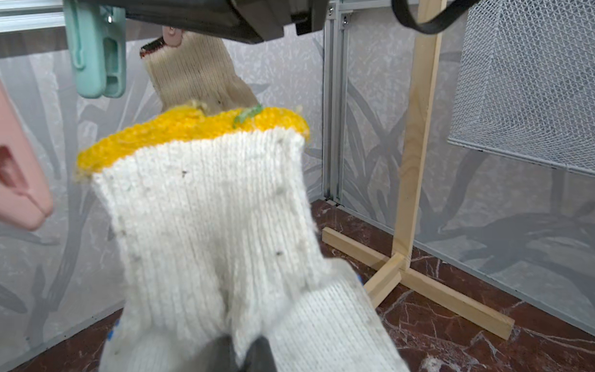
<question>Point to the green clip, then give the depth in millimeters.</question>
<answer>(95,48), 109mm</answer>
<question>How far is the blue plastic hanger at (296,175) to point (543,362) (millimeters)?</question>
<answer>no blue plastic hanger in view</answer>
